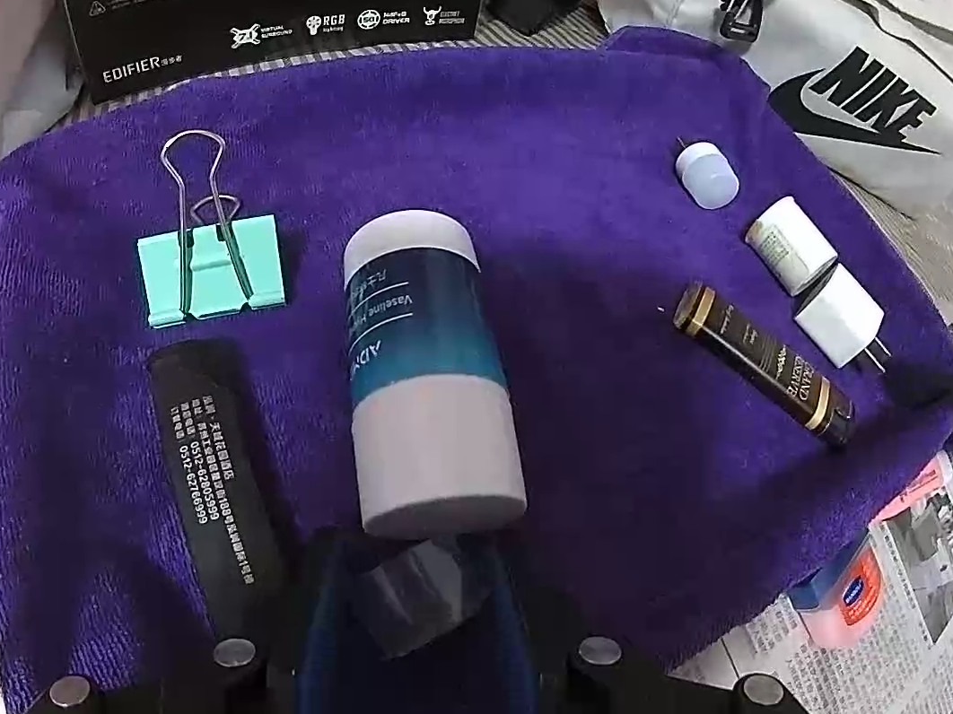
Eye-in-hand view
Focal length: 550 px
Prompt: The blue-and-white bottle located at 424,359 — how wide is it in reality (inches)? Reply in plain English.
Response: Width-wise, the blue-and-white bottle located at 424,359 comes in at 1.3 inches.

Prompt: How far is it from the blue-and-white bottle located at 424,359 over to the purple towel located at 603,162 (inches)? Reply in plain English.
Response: The straight-line distance between the blue-and-white bottle located at 424,359 and the purple towel located at 603,162 is 6.0 inches.

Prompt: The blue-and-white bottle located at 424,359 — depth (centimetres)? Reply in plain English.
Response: The blue-and-white bottle located at 424,359 appears at a camera distance of 11.3 centimetres.

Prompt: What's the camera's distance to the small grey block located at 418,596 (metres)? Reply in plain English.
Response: The small grey block located at 418,596 lies at roughly 0.102 metres from the camera.

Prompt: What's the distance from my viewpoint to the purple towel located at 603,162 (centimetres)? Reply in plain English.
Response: In this image, the depth of the purple towel located at 603,162 is roughly 20.5 centimetres.

